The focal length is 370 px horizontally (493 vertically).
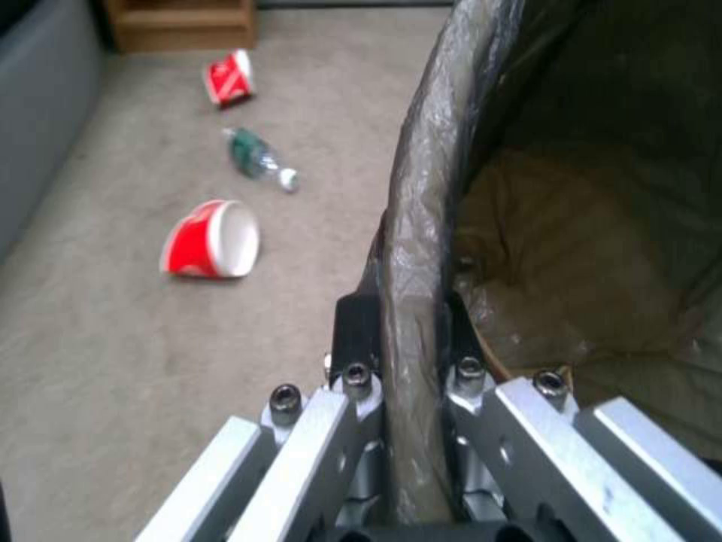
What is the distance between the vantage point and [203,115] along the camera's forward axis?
3.008ft

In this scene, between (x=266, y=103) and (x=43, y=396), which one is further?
(x=266, y=103)

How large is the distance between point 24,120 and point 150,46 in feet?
1.93

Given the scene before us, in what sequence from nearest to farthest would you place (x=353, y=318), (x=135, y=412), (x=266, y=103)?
(x=353, y=318) → (x=135, y=412) → (x=266, y=103)

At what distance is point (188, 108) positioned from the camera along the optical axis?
937 millimetres

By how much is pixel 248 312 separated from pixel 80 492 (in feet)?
0.82

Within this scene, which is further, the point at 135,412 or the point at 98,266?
the point at 98,266

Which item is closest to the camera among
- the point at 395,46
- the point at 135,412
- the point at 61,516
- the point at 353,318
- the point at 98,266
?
the point at 353,318

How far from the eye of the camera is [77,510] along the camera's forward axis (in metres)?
0.39

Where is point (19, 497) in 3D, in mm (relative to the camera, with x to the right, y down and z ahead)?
(-363, 175, 394)

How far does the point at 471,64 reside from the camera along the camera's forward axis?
0.364 ft

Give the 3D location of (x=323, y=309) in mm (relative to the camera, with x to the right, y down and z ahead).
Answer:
(-59, 38, 571)

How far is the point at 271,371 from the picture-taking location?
0.51 meters

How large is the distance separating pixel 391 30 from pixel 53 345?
118.2 cm

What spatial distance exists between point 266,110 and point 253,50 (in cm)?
31.9

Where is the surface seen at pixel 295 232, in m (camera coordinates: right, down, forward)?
(-0.121, -0.059, 0.681)

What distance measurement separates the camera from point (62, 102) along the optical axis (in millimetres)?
765

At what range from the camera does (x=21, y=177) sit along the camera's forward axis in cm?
63.9

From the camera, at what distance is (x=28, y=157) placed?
660 mm

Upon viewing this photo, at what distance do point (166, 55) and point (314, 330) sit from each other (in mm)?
942

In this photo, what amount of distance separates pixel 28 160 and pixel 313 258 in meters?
0.53

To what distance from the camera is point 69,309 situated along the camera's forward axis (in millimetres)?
546

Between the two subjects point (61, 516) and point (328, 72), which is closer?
point (61, 516)
